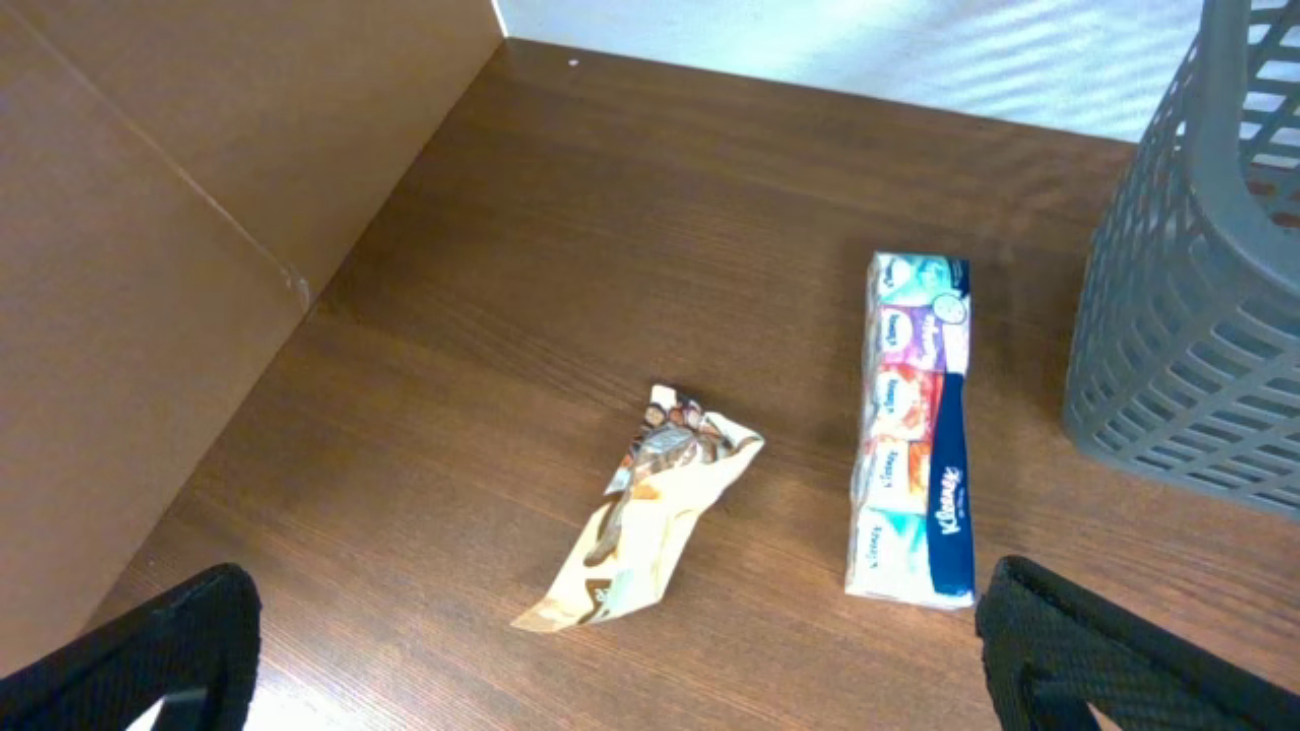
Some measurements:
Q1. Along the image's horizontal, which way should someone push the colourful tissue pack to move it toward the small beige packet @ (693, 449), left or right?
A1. Left

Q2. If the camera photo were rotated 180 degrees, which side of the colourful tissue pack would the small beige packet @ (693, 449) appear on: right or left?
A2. Right

